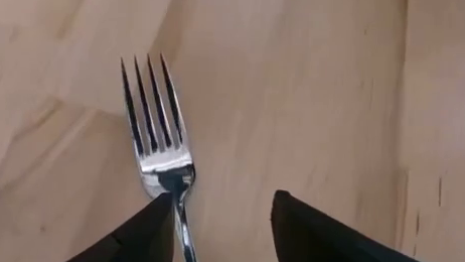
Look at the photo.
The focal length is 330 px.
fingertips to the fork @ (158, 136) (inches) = left by 1, up by 0, forward by 2
